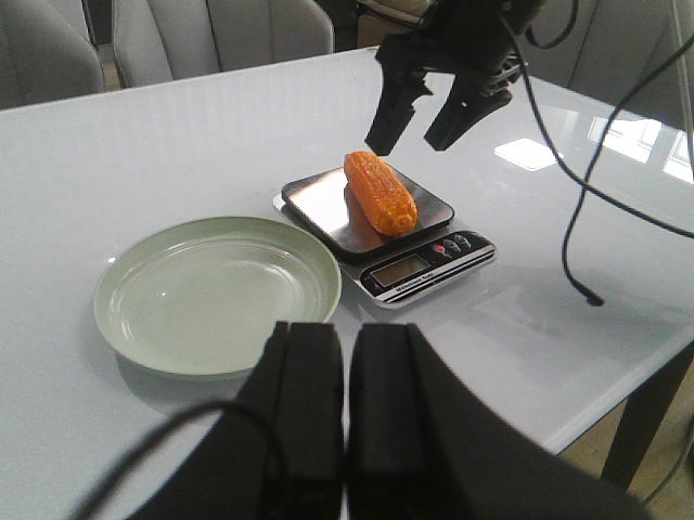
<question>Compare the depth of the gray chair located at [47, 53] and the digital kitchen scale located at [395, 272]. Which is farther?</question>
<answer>the gray chair</answer>
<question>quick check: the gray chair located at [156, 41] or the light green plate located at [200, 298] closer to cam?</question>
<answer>the light green plate</answer>
